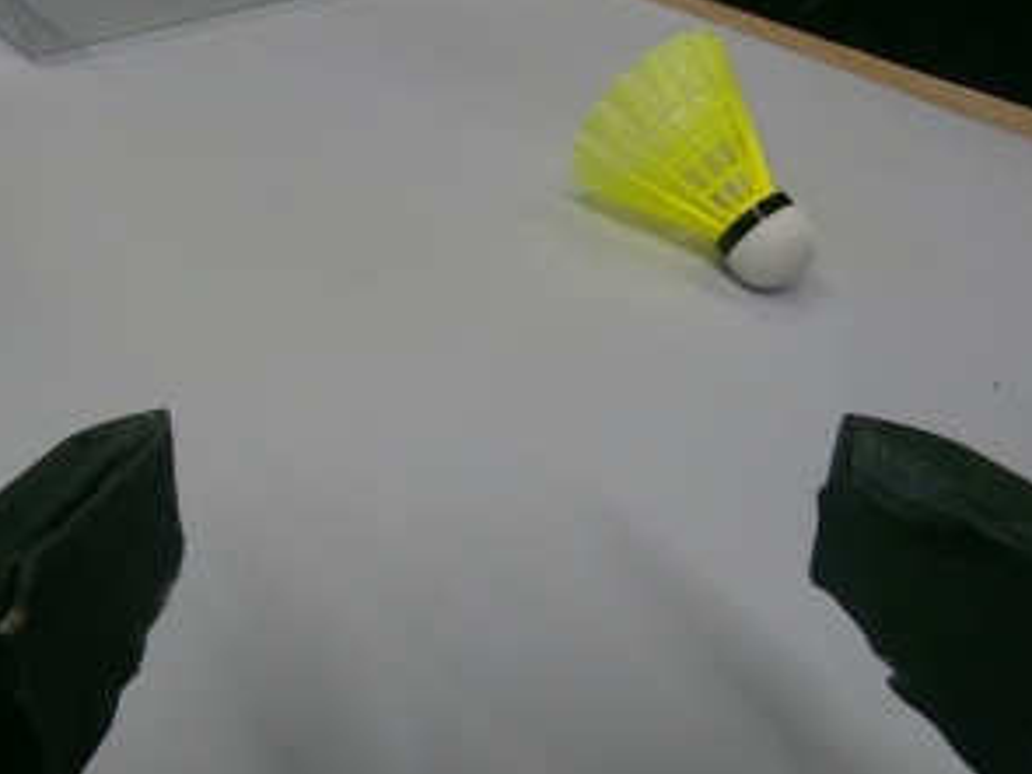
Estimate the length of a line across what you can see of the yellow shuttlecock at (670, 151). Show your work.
Physical span ≈ 7.4 cm
Endpoints: (629, 67), (728, 268)
Span in the image = √((728 - 629)² + (268 - 67)²) = 224 px
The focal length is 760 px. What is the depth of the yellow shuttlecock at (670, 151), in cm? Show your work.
Depth = focal length · physical span / span in the image = 760 · 7.4 / 224 = 25.1 cm
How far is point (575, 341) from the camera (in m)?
0.227
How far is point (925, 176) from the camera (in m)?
0.306
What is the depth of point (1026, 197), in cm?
29.7
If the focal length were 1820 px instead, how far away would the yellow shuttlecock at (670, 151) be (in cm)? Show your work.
Depth = focal length · physical span / span in the image = 1820 · 7.4 / 224 = 60.1 cm
